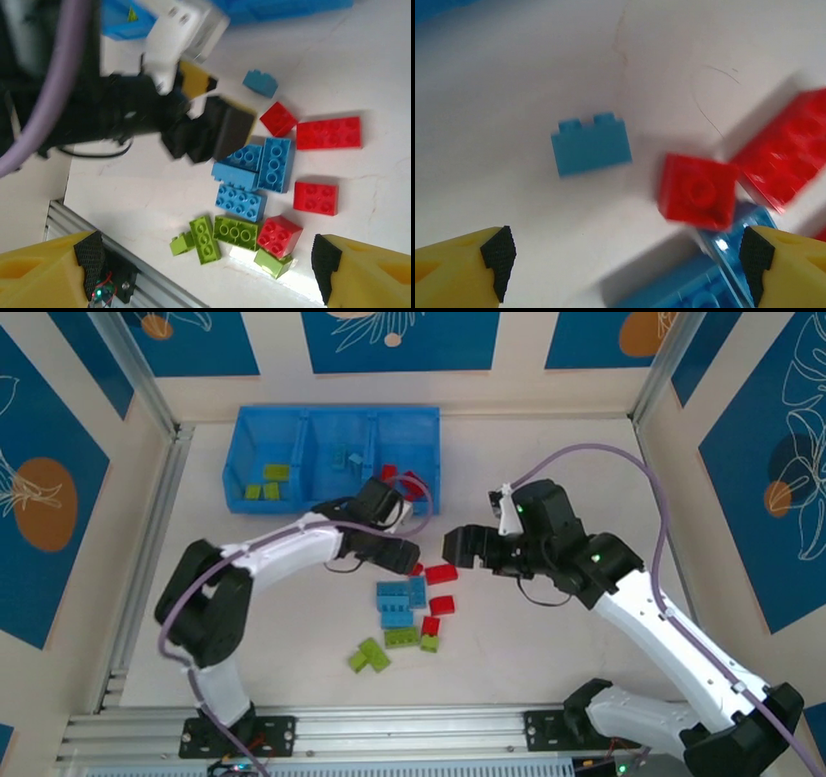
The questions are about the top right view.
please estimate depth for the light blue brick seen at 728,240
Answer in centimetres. ~13.8 cm
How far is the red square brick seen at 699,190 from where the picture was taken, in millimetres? ~134 mm
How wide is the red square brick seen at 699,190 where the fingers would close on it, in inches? ~1.5 in
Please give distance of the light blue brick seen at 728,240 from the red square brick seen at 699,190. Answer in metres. ~0.030 m
